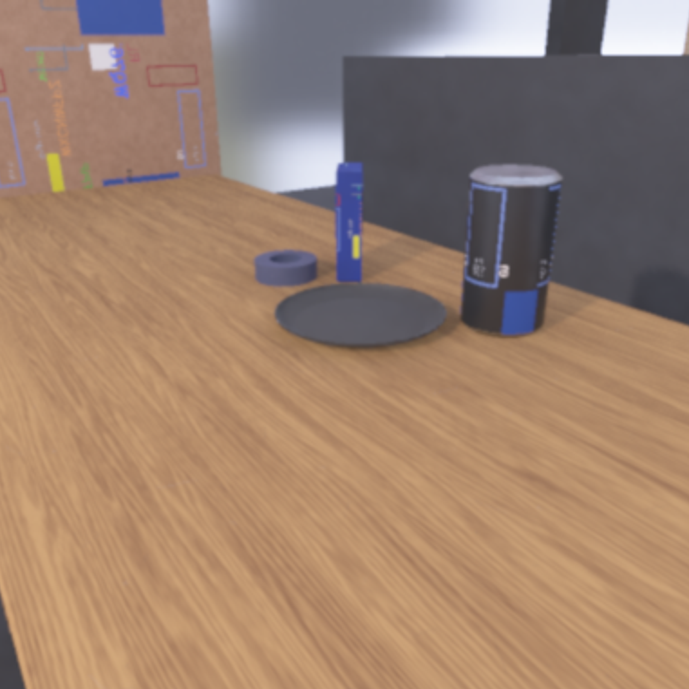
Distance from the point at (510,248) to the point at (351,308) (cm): 14.9
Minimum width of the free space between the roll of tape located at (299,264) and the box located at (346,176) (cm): 2.0
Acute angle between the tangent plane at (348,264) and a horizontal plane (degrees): 90
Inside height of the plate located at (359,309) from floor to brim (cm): 0.9
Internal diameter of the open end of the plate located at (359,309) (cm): 13.7
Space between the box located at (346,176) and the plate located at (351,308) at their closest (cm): 3.7
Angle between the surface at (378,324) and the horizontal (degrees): 0
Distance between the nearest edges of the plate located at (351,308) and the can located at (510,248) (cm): 1.2
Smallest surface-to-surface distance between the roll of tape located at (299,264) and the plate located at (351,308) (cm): 4.3
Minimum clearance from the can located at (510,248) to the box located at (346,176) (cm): 12.4
